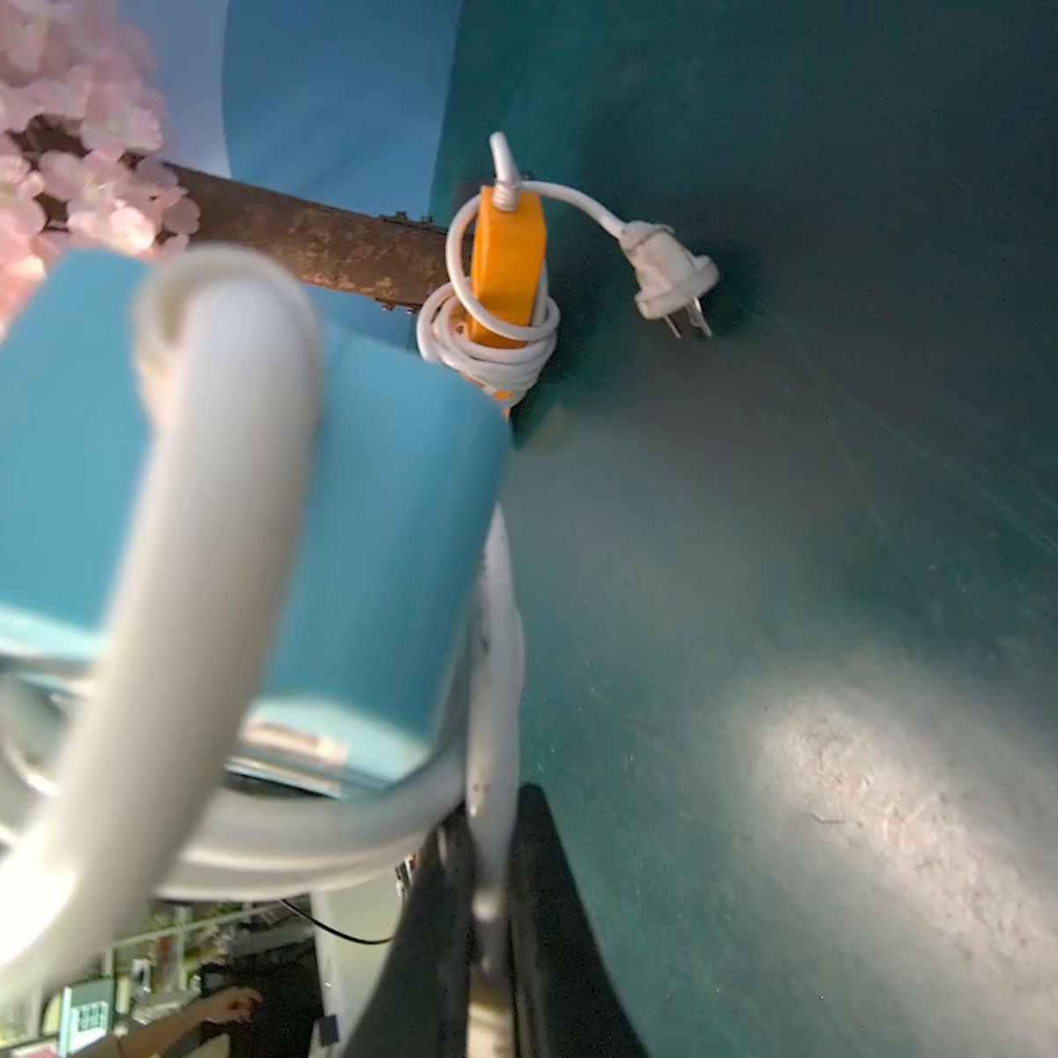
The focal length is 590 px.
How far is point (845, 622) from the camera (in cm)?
19.9
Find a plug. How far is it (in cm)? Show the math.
Position in the image: (675, 277)
Endpoints: (637, 279), (718, 279)
Size in pixels = 718 - 637 = 81 px
Physical size ≈ 3.2 cm
Depth = focal length * physical size / size in pixels = 590 * 3.2 / 81 = 23.3 cm
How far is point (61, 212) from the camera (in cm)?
34.0
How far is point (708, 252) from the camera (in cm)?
26.2
